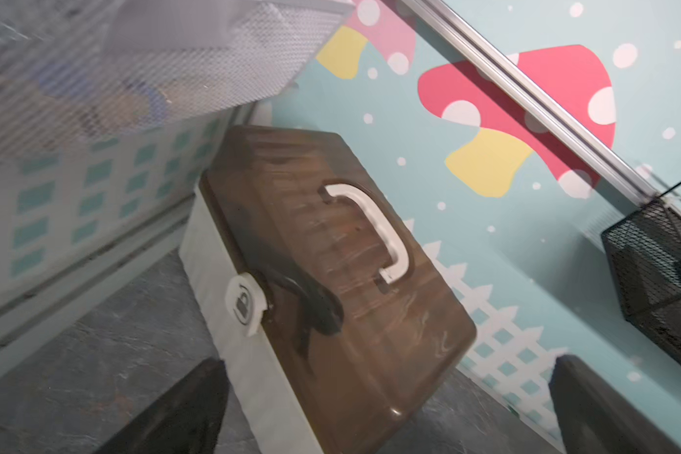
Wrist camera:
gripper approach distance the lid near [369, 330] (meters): 0.16
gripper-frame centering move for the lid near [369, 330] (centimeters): left by 2; down by 16
